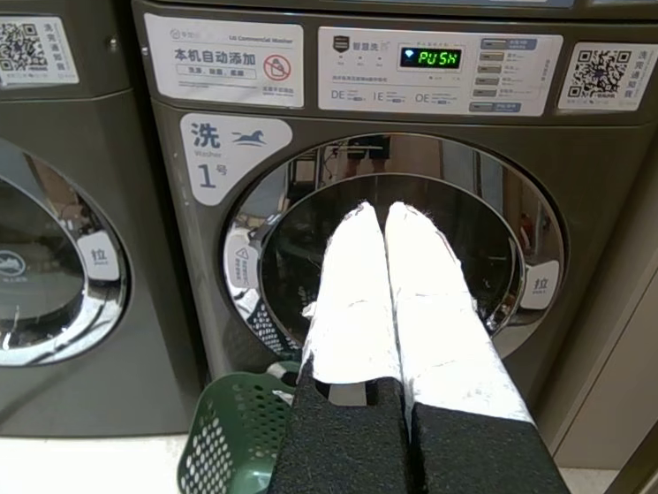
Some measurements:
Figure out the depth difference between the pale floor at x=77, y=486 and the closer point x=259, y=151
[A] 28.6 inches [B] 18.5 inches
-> [B] 18.5 inches
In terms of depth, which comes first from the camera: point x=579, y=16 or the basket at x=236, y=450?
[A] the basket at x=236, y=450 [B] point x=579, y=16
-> [B] point x=579, y=16
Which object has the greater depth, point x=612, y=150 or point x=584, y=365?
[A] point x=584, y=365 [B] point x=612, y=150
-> [A] point x=584, y=365
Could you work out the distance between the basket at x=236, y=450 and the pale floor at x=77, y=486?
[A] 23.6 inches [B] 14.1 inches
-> [B] 14.1 inches
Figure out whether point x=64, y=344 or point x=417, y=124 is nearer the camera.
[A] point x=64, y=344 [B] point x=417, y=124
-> [B] point x=417, y=124
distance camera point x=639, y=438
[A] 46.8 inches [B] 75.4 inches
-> [A] 46.8 inches
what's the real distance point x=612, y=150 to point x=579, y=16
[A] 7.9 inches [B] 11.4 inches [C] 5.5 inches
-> [A] 7.9 inches
